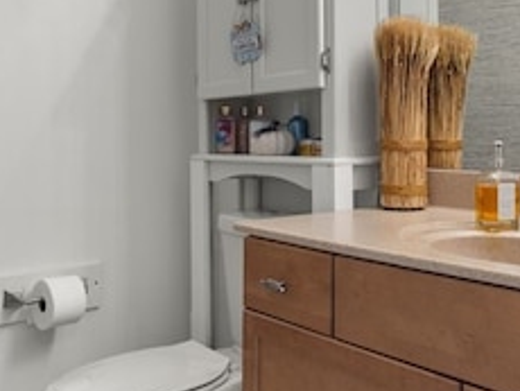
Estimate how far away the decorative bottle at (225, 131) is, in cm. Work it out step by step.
Edge pixels: (224, 103), (224, 154)
True span ≈ 16.9 cm
Span in the image = 154 - 103 = 51 px
Focal length ≈ 620 px
Distance from the camera = focal length * true span / span in the image = 620 * 16.9 / 51 = 205.5 cm
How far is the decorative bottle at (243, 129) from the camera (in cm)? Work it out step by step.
Edge pixels: (243, 104), (241, 154)
True span ≈ 15.9 cm
Span in the image = sqrt((243 - 241)^2 + (154 - 104)^2) = 50 px
Distance from the camera = focal length * true span / span in the image = 620 * 15.9 / 50 = 197.2 cm
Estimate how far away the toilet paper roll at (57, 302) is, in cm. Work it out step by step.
Edge pixels: (27, 301), (88, 301)
True span ≈ 18.0 cm
Span in the image = 88 - 27 = 61 px
Distance from the camera = focal length * true span / span in the image = 620 * 18.0 / 61 = 183.0 cm
